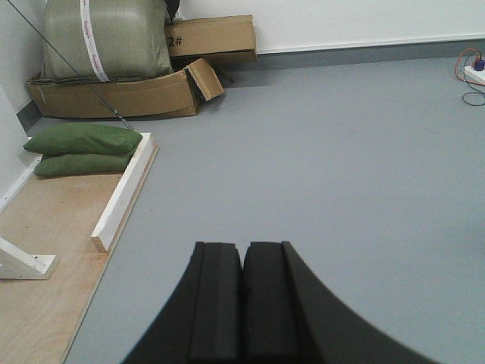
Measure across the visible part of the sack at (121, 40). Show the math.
Actual size: about 56.0 cm
Endpoints: (49, 40), (165, 40)
Apparent size = 165 - 49 = 116 px
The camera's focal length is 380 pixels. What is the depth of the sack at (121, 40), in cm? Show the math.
Depth = focal length * actual size / apparent size = 380 * 56.0 / 116 = 183.4 cm
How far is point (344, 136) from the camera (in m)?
1.790
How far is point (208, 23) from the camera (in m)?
2.139
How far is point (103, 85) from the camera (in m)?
1.969
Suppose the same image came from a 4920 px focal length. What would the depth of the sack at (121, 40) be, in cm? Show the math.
Depth = focal length * actual size / apparent size = 4920 * 56.0 / 116 = 2375.2 cm
